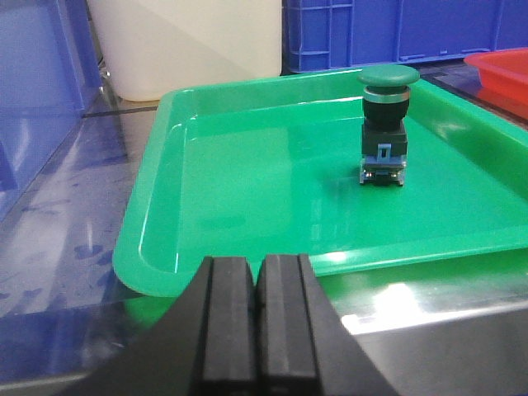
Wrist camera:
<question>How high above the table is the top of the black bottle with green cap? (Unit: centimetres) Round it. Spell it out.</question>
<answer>seven centimetres</answer>
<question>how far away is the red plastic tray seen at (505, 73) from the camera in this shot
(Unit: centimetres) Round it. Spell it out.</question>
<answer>forty centimetres</answer>
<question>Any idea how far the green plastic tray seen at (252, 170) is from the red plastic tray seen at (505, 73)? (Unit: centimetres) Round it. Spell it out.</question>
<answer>twenty-eight centimetres</answer>
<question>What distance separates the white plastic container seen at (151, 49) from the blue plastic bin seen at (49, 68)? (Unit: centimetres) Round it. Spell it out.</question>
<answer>twelve centimetres</answer>
